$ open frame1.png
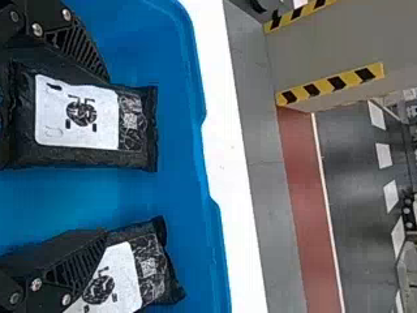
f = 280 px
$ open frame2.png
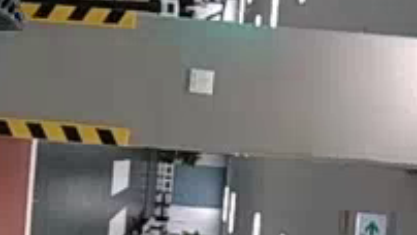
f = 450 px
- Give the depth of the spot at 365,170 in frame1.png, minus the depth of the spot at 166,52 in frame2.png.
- 7.9 ft
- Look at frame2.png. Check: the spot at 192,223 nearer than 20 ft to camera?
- no
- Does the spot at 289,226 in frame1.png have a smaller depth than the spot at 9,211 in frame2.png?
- yes
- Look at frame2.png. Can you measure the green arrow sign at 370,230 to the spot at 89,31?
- approx. 7.8 ft
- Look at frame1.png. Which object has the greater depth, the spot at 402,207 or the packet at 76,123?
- the spot at 402,207
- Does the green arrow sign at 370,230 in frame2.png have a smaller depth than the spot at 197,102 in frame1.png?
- no
